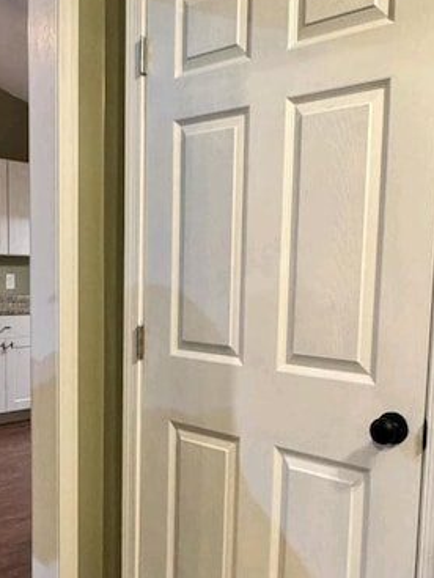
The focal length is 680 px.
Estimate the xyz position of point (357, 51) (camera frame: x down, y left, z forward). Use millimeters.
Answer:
(-459, -272, 1389)

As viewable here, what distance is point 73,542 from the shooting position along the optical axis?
189 centimetres

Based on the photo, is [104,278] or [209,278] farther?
[104,278]

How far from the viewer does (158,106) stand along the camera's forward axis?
175cm

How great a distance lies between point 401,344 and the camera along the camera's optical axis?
4.35ft

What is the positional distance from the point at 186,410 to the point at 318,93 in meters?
0.81

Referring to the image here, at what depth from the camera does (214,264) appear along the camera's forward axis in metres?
1.64

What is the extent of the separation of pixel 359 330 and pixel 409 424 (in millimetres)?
209

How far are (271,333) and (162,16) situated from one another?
0.84 m

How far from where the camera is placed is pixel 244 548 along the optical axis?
1.60m

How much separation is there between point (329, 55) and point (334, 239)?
0.37 metres

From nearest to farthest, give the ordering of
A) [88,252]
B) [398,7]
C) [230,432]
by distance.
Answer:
[398,7] < [230,432] < [88,252]

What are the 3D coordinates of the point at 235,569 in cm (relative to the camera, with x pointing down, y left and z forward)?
(69, -4, 162)

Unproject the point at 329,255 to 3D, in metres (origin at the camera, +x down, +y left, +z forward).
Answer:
(-0.06, -0.23, 1.43)

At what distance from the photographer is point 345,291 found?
1.41 m

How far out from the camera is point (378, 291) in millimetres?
1364

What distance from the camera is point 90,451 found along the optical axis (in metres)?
1.93

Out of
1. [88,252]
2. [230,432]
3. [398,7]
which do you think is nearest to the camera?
[398,7]

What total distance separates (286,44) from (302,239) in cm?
41

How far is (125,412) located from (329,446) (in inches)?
25.6

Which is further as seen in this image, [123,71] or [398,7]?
[123,71]

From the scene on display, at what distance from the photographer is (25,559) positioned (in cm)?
273

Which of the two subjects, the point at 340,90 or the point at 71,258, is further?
the point at 71,258
